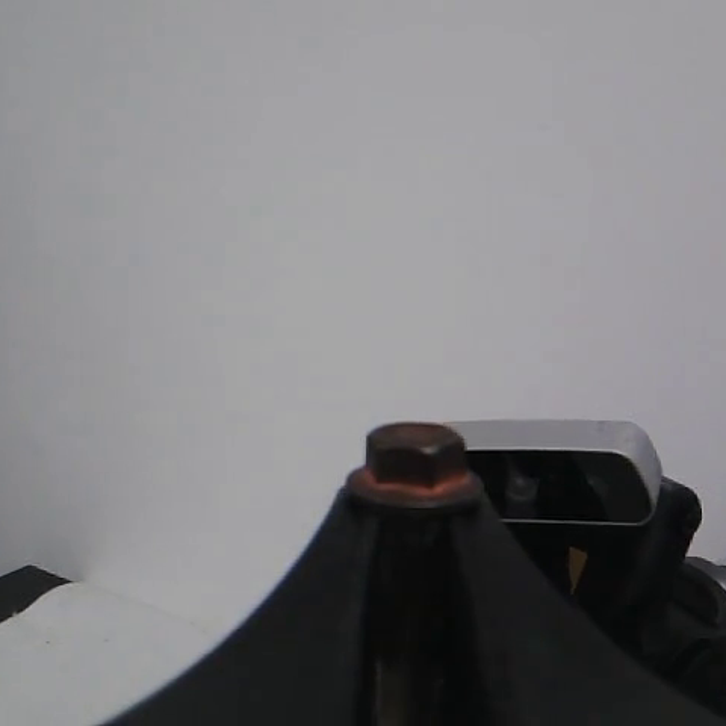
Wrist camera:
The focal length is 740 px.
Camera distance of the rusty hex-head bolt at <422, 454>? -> 10.3 cm or so.
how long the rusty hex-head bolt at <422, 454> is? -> I'd guess 1.4 cm.
